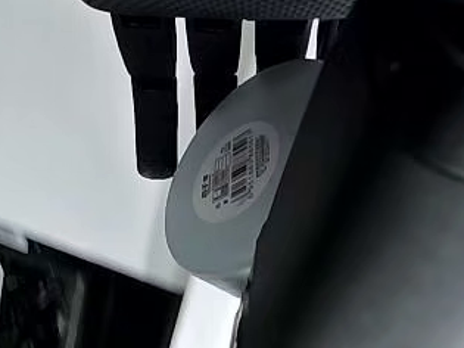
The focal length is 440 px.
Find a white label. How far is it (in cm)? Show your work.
Location: (236, 171)
Edge pixels: (205, 218), (267, 124)
Span in the image = √((267 − 205)² + (218 − 124)²) = 113 px
Actual span ≈ 2.8 cm
Distance from the camera = focal length × actual span ÷ span in the image = 440 × 2.8 ÷ 113 = 10.9 cm
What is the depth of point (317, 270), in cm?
5.4
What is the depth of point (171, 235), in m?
0.12
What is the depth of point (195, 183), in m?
0.12
